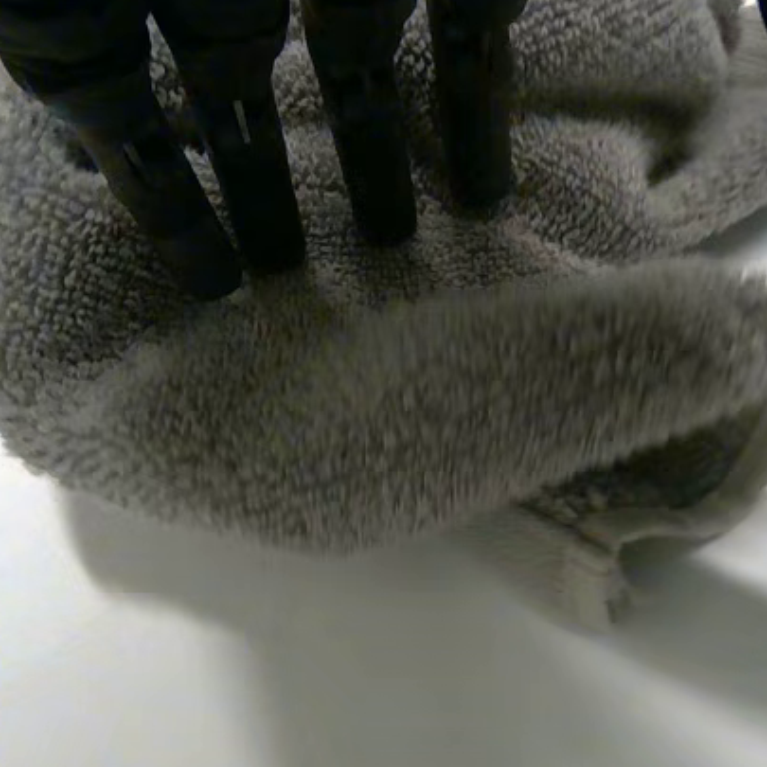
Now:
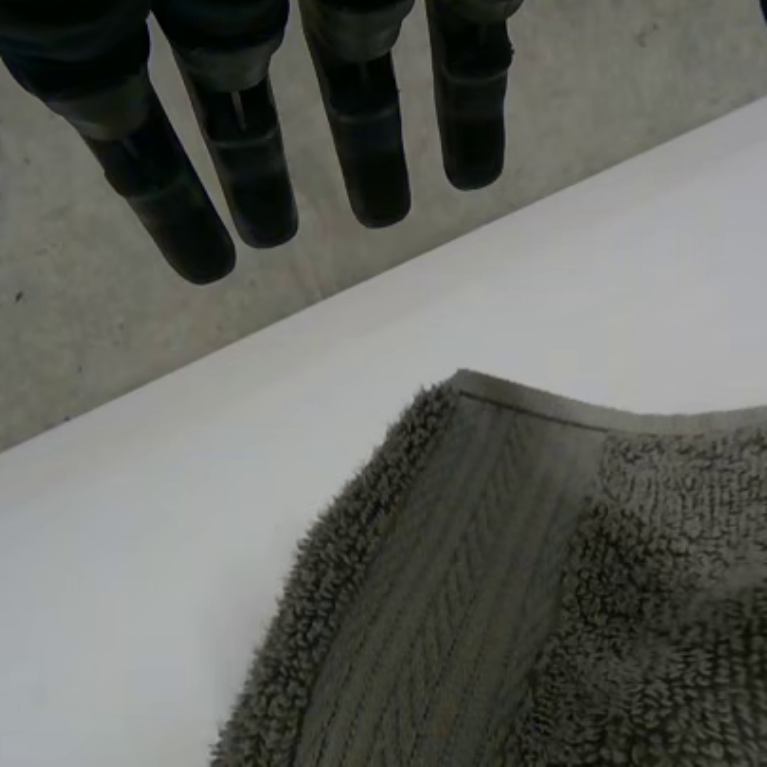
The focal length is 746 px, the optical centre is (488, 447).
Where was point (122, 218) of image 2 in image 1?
out of view
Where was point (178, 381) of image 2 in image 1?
out of view
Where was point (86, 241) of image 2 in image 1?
out of view
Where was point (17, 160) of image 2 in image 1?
out of view
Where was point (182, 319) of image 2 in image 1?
out of view
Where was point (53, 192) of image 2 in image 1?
out of view
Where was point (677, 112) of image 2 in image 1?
out of view
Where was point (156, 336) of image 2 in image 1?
out of view
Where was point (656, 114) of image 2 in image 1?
out of view
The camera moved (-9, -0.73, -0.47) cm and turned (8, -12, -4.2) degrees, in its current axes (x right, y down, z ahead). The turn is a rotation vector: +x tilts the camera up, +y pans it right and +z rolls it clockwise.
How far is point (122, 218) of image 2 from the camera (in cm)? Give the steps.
In image 1: out of view, so can't triangulate
Estimated depth ≈ 57.0 cm
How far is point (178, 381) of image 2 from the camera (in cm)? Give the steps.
In image 1: out of view, so can't triangulate
Estimated depth ≈ 59.8 cm
